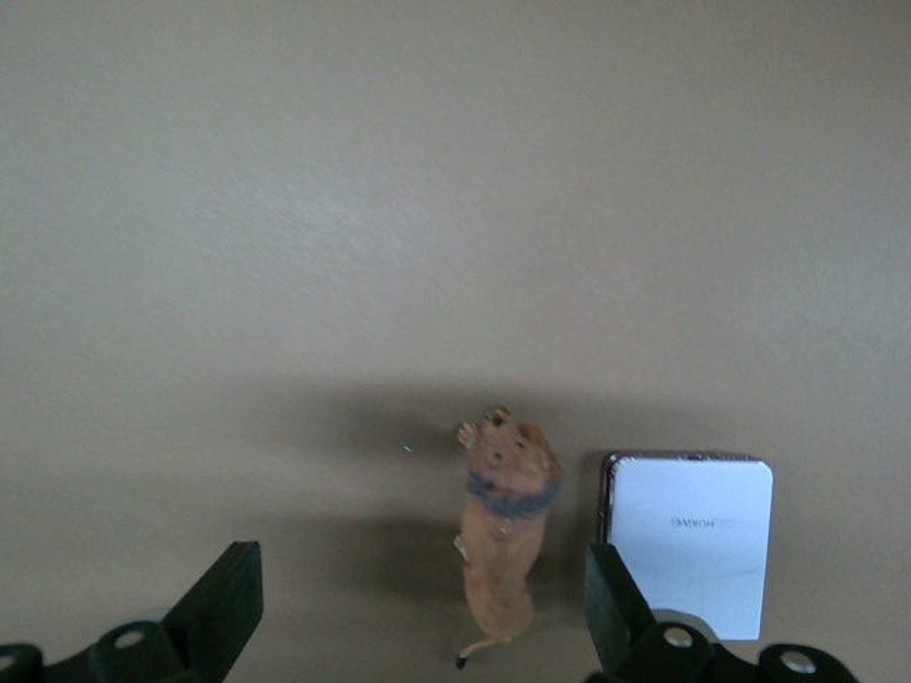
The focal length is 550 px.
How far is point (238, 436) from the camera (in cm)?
24.1
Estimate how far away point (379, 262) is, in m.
0.241
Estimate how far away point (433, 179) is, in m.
0.241
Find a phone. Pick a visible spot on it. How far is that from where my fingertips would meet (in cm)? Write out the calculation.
Where the fingertips would meet: at (425, 556), depth ~ 16.4 cm
Phone: at (685, 515), depth ~ 24.4 cm
Forward = object depth - fingertip depth = 24.4 - 16.4 = 8.0 cm
Right of the fingertips ~ 11.1 cm
Down from the fingertips ~ 1.3 cm
Straight-line distance = sqrt(forward**2 + right**2 + down**2) = sqrt(8.0**2 + 11.1**2 + 1.3**2) = 13.7 cm
